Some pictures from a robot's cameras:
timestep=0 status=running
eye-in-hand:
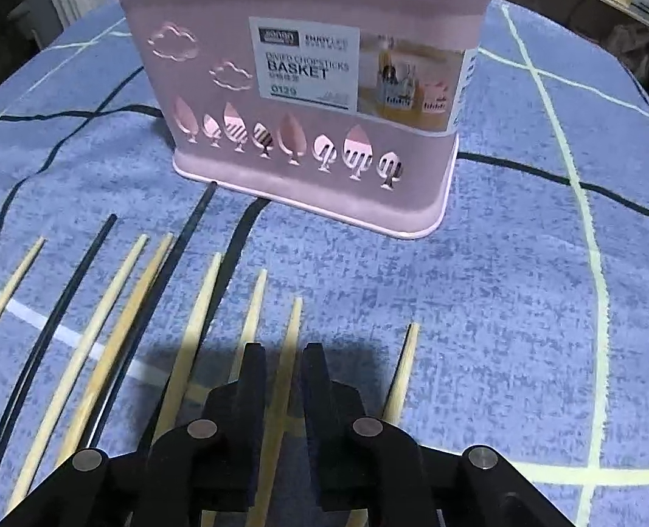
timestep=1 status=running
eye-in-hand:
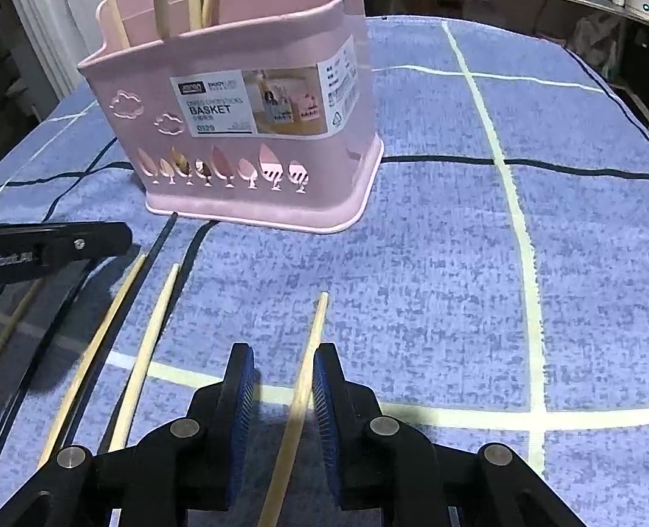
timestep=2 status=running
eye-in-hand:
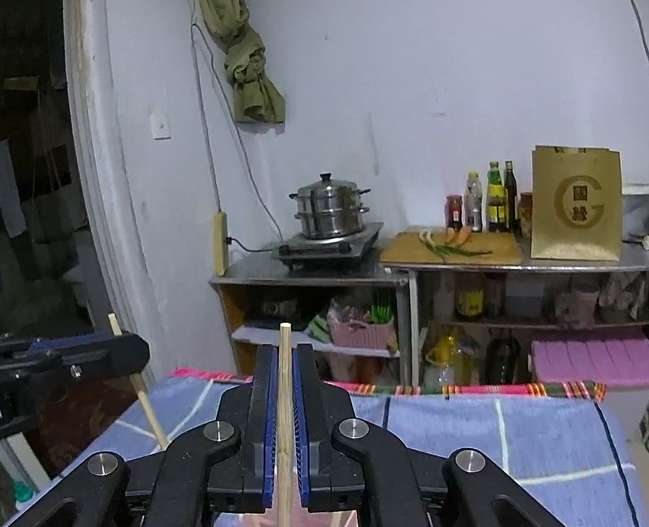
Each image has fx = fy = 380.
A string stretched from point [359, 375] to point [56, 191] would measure 278 cm.
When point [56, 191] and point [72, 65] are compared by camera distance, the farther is point [56, 191].
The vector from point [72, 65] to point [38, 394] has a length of 138 cm.
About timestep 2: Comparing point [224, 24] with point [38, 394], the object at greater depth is point [224, 24].
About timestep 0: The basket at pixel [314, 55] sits 11 cm from the camera.
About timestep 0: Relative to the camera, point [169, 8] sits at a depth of 11 cm.
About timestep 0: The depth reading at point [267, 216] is 17 cm.
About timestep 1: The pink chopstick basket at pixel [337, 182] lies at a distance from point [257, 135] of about 4 cm.
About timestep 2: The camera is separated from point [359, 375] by 152 cm.
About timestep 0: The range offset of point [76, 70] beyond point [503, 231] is 12 cm.
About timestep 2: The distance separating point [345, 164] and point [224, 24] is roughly 81 cm.
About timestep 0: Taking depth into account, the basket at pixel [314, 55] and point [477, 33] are 5 cm apart.
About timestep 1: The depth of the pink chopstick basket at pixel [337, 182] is 18 cm.
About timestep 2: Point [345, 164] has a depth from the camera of 157 cm.
